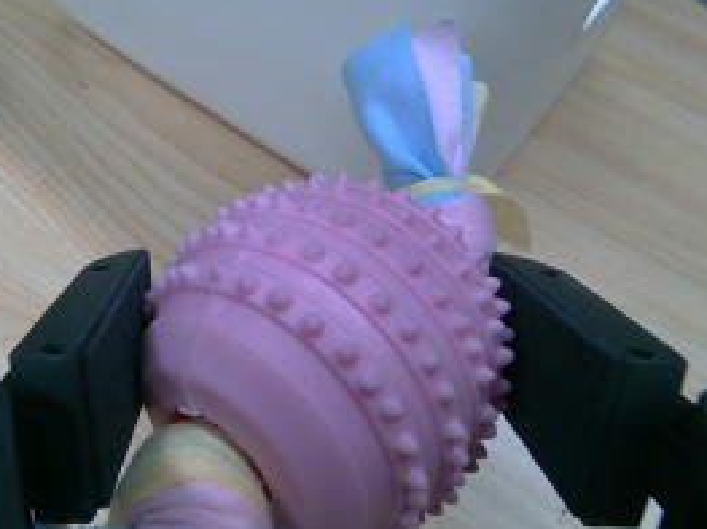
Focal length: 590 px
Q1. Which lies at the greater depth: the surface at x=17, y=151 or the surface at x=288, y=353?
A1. the surface at x=17, y=151

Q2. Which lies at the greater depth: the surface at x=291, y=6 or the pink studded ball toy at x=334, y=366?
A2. the surface at x=291, y=6

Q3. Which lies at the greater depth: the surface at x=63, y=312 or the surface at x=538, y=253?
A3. the surface at x=538, y=253

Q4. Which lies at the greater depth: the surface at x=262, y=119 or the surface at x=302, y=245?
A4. the surface at x=262, y=119

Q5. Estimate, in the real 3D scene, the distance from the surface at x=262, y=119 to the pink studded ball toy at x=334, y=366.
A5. around 191 mm

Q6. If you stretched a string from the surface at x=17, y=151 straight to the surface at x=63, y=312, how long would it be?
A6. around 227 mm

